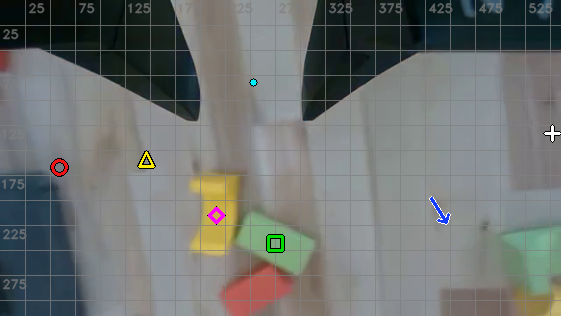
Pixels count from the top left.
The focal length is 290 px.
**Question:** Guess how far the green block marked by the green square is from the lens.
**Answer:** 231 mm

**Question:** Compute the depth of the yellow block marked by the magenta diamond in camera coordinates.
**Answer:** 237 mm

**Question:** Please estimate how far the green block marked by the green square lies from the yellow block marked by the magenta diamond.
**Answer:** 55 mm

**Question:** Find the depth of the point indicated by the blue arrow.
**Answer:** 212 mm

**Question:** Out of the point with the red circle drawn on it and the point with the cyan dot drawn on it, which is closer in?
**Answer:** The point with the cyan dot drawn on it

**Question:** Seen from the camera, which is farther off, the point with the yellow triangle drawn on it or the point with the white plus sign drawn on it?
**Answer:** The point with the yellow triangle drawn on it

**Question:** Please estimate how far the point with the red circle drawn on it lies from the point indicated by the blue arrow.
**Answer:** 363 mm

